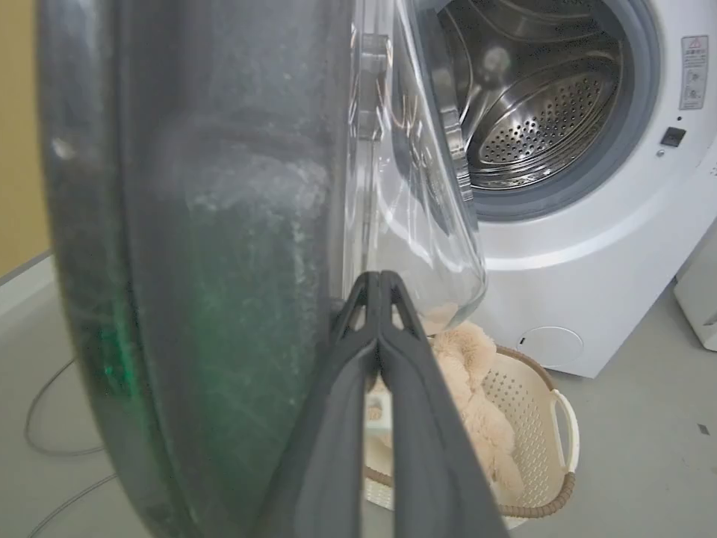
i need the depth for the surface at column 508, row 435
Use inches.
approx. 19.9 in

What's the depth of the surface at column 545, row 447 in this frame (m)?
approx. 0.469 m

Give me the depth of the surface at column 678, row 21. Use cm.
approx. 34.2 cm

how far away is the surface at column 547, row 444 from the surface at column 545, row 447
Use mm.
approx. 4 mm

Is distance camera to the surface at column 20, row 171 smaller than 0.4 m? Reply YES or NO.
NO

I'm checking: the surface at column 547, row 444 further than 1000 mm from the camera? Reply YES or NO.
NO

